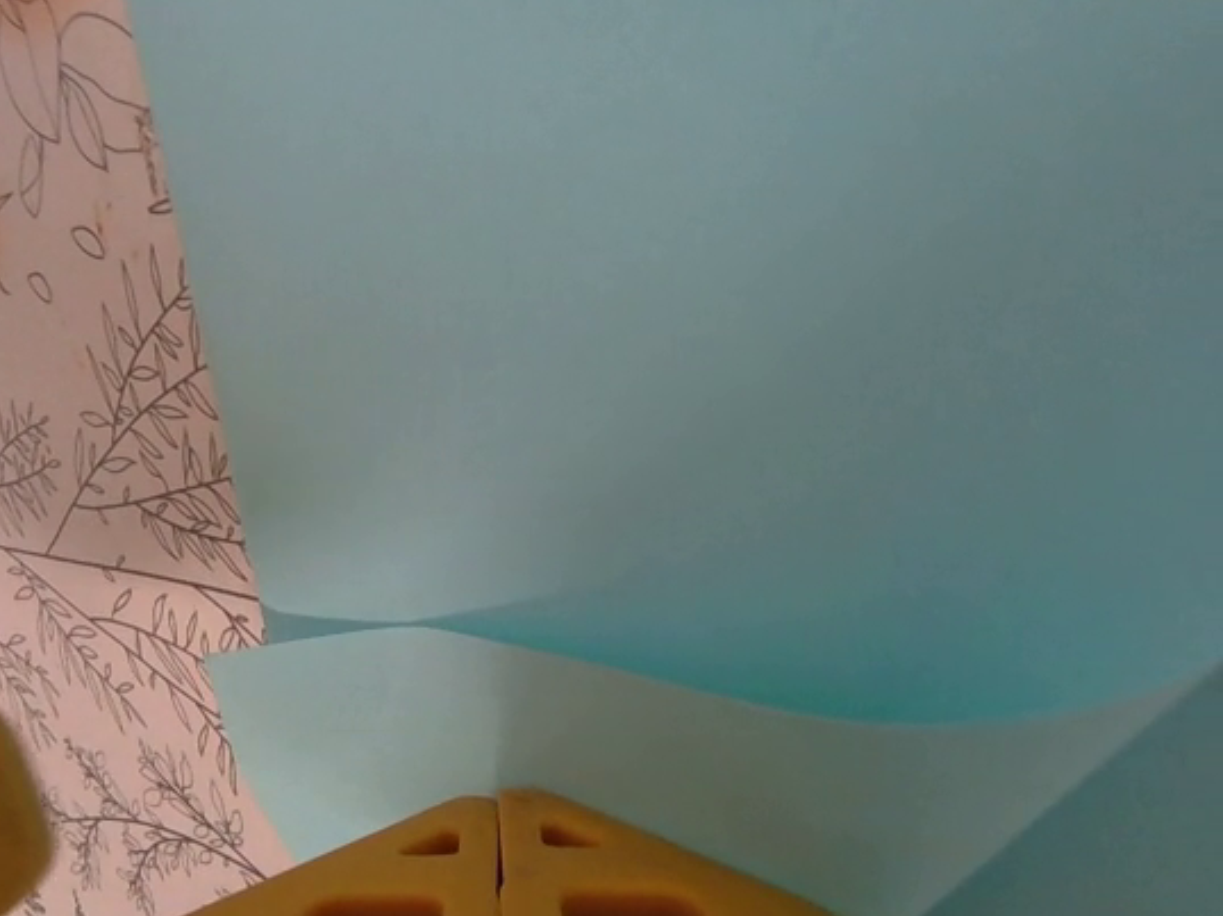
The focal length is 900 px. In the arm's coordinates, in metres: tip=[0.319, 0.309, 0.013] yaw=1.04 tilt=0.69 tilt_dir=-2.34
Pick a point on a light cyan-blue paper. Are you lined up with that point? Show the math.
Light cyan-blue paper: at (730, 332)
Spot straight below the gripper: (503, 840)
Gap right in the picture ≈ 0.021 m
Gap up in the picture ≈ 0.054 m
Picture right, in the arm's axes = (cos(yaw), sin(yaw)) = (cos(1.04), sin(1.04)) = (0.506, 0.862)
Picture up, in the arm's axes = (-sin(yaw), cos(yaw)) = (-0.862, 0.506)
Move = gap right × picture right + gap up × picture up = 0.021 × (0.506, 0.862) + 0.054 × (-0.862, 0.506) = (-0.036, 0.045) m
Target = tip + move = (0.319, 0.309) + (-0.036, 0.045) = (0.283, 0.354) m
Length of the move = √((-0.036)² + 0.045²) = 0.058 m
Lined up (within 0.02 m)? 0.058 ≥ 0.02, so no
